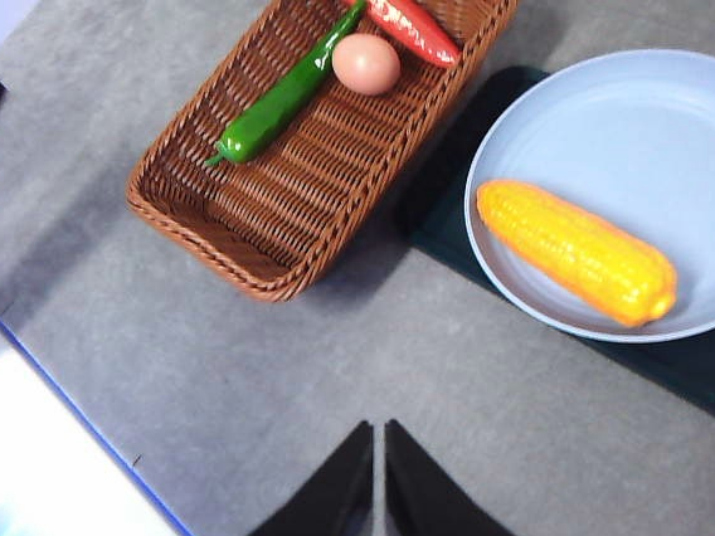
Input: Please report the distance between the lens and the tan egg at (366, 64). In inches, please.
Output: Approx. 17.0 inches
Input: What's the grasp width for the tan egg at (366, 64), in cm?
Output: Approx. 5.3 centimeters
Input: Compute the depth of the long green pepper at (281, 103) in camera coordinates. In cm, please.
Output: Approx. 45.8 centimeters
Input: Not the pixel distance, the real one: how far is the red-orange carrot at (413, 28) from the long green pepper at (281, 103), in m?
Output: Approx. 0.118 meters
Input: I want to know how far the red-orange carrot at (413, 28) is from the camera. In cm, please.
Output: Approx. 44.0 centimeters
